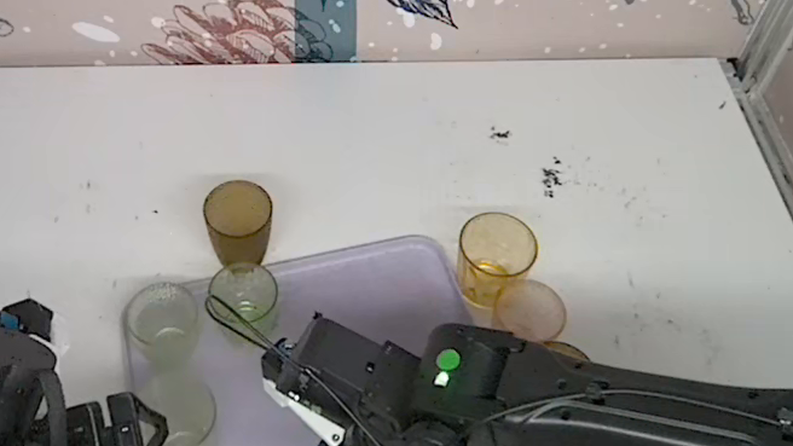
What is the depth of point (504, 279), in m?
0.937
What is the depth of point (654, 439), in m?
0.484
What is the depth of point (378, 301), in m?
0.984
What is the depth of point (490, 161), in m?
1.141
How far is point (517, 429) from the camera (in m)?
0.515
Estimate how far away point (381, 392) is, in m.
0.592
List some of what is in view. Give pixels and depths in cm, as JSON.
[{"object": "pale green textured glass", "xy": [166, 318], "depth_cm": 93.0}]
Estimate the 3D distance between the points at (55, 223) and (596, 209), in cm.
66.7
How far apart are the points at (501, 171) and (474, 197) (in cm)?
6.4
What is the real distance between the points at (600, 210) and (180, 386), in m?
0.573
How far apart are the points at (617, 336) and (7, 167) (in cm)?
76.2
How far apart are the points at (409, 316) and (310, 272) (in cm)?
12.2
